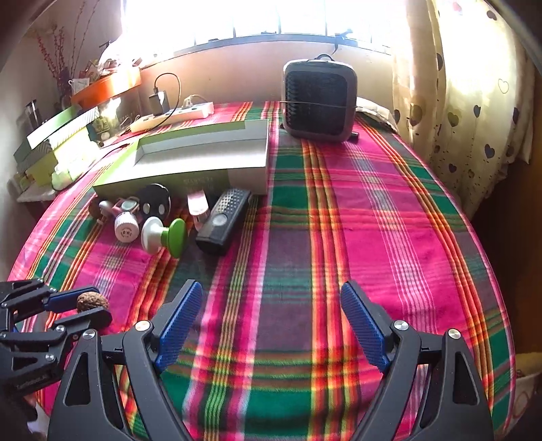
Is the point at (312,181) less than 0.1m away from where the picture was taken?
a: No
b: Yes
a
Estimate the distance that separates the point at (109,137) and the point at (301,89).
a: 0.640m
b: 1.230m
a
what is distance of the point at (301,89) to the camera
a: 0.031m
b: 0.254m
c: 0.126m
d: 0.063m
b
